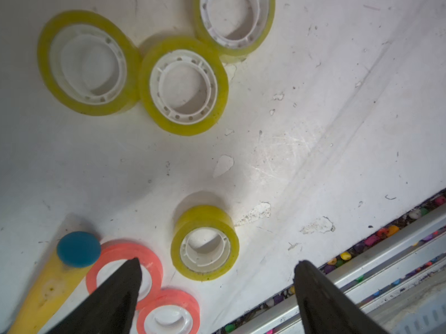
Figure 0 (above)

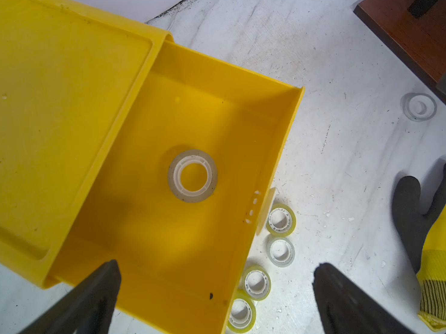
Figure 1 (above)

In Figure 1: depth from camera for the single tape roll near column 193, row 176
19.8 cm.

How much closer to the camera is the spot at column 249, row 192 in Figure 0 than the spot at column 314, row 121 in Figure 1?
22.6 cm.

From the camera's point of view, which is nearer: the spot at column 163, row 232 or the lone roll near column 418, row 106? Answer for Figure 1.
The spot at column 163, row 232.

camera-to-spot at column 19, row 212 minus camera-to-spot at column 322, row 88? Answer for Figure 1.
-24.4 cm.

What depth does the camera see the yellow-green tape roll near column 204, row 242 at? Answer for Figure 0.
15.0 cm.

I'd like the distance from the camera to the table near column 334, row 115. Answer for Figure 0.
13.5 cm.

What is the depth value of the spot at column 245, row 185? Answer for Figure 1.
20.4 cm.

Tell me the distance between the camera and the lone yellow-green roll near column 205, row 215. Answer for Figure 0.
12.9 cm.

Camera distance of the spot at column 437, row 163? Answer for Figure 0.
15.8 cm.

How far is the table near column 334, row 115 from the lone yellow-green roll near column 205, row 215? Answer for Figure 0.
11.2 cm.

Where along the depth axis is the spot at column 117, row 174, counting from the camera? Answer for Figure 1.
20.1 cm.

